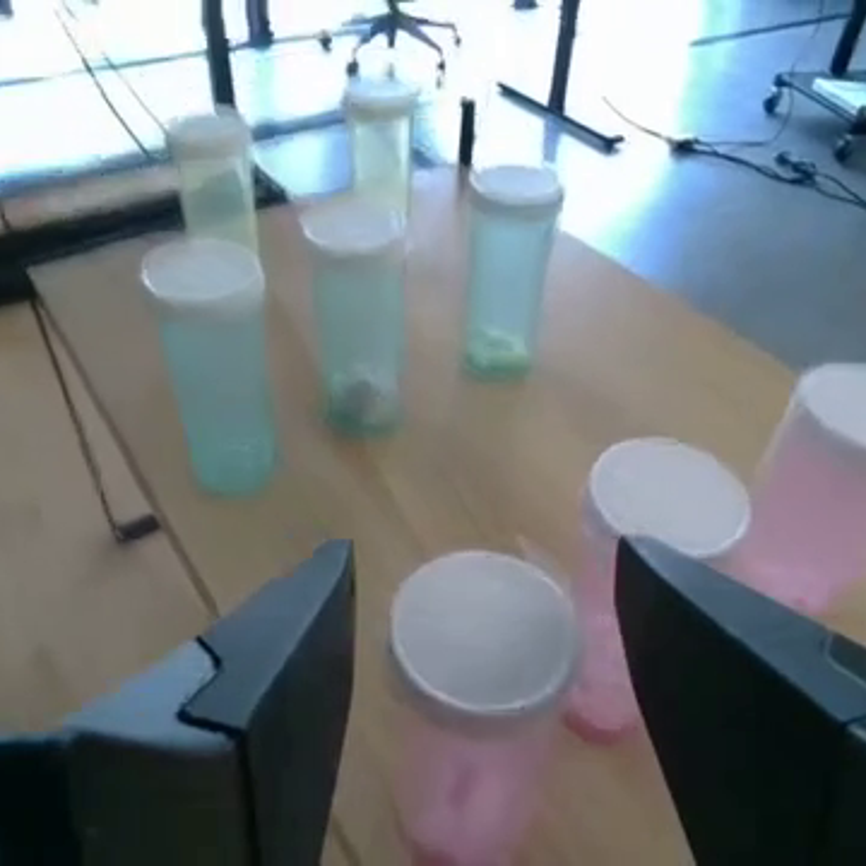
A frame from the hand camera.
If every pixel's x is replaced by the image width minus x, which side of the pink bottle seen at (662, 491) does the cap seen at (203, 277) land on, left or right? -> Right.
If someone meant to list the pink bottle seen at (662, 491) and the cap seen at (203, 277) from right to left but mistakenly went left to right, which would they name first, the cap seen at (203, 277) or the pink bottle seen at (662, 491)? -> The cap.
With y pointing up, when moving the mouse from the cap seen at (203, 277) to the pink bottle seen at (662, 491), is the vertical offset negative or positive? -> Negative.
